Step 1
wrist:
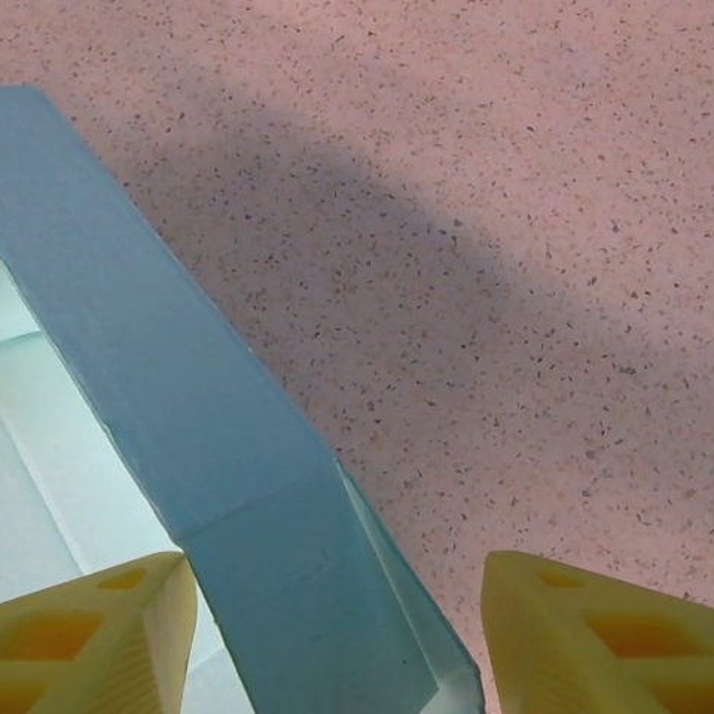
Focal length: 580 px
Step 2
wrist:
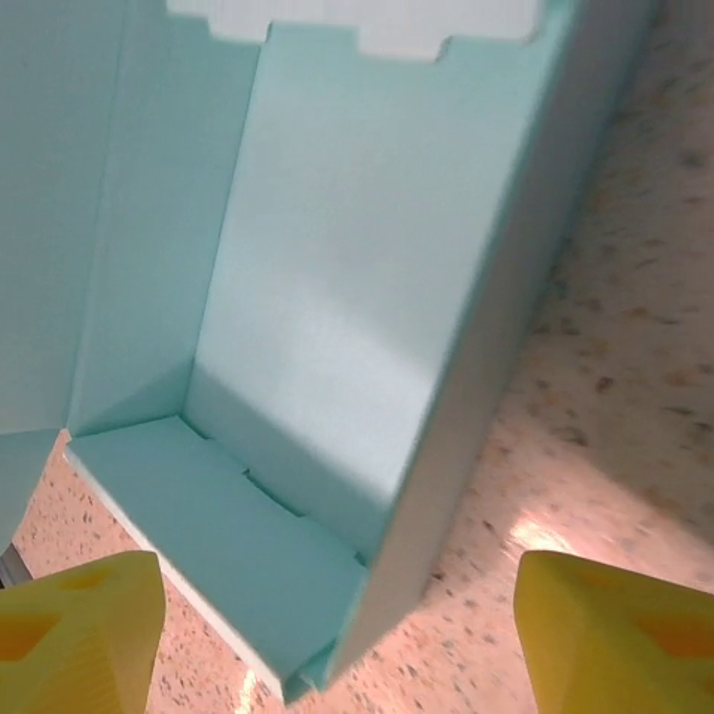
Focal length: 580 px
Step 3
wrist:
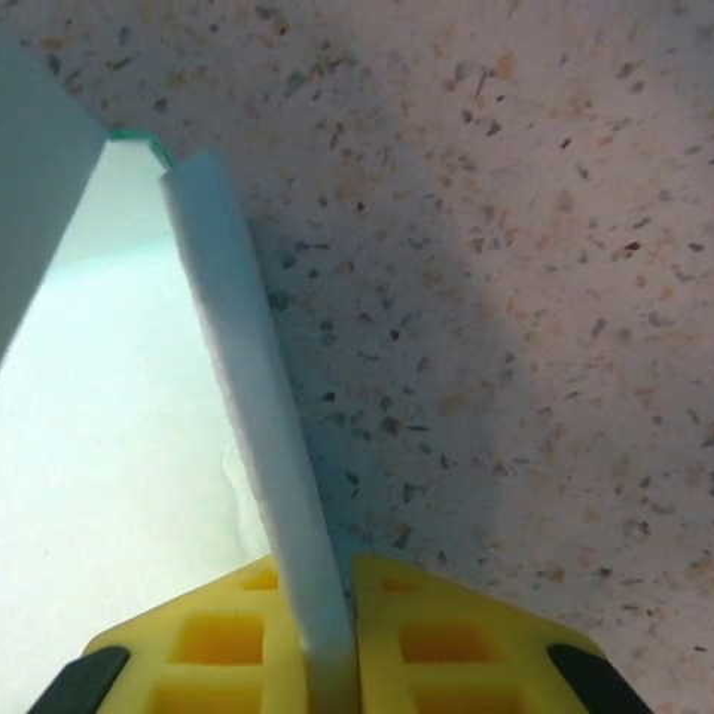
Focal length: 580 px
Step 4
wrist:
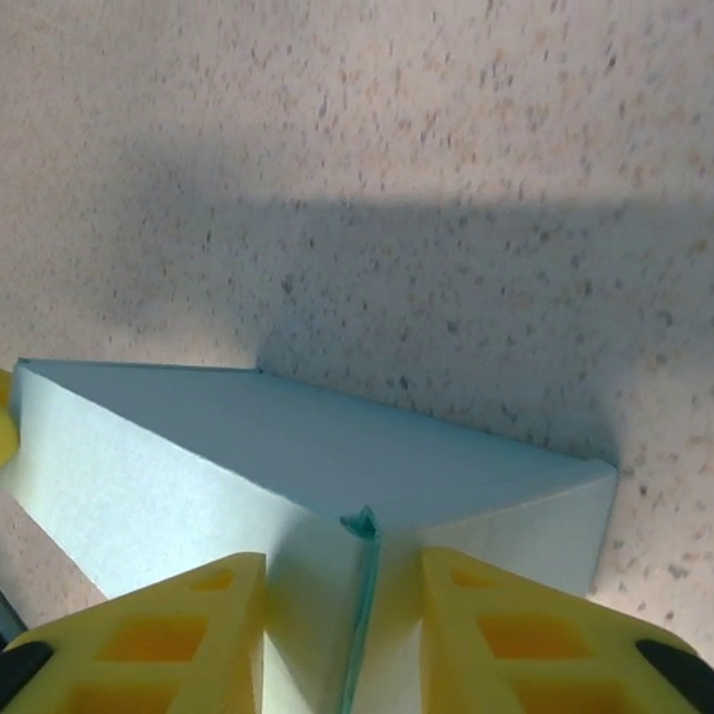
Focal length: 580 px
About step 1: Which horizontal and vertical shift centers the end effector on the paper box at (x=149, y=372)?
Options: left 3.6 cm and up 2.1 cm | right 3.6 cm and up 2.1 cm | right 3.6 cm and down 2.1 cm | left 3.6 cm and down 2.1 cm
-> left 3.6 cm and up 2.1 cm
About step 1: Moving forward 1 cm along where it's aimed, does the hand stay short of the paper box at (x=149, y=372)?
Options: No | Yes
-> Yes
